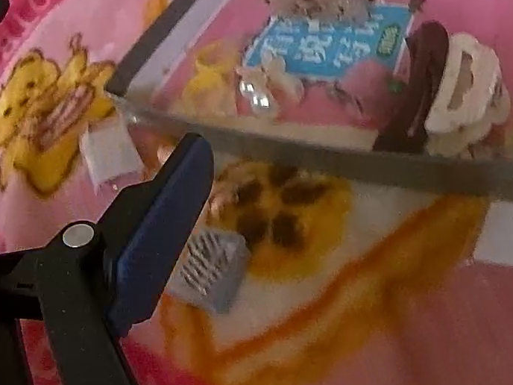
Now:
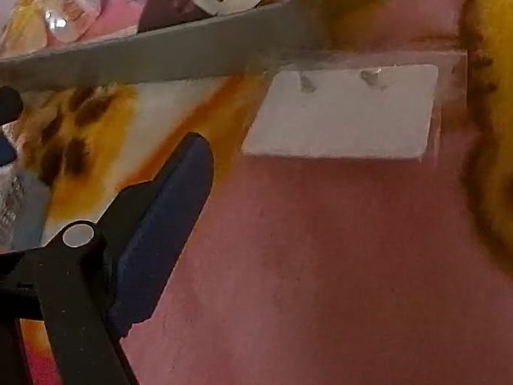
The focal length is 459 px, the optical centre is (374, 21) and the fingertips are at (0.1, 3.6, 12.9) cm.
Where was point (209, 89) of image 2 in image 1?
[424, 202]
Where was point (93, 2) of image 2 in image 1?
[297, 90]
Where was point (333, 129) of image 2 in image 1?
out of view
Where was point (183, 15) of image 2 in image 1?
[415, 139]
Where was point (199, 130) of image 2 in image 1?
[421, 236]
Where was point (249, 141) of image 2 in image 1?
[476, 254]
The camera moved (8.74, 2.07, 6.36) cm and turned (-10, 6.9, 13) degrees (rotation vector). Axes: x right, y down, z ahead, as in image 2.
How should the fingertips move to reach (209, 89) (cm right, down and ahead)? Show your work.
Same point in image 1: (424, 202)
Lens distortion: too large to triangulate
Estimated depth ~ 18.6 cm
Right of the camera ~ -7.1 cm
Down from the camera ~ 2.9 cm
From the fingertips = (right, down, depth) - fingertips = (-7.1, 2.9, 18.6) - (0.1, 3.6, 12.9) = (-7.2, -0.7, 5.7) cm
Between the fingers? no
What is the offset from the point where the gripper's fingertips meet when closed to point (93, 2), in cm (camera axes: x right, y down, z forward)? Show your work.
Same point in image 1: (297, 90)
Lens distortion: too large to triangulate
Estimated depth ~ 23.7 cm
Right of the camera ~ -16.8 cm
Down from the camera ~ -1.1 cm
From the fingertips = (right, down, depth) - fingertips = (-16.8, -1.1, 23.7) - (0.1, 3.6, 12.9) = (-16.9, -4.7, 10.8) cm
Between the fingers? no
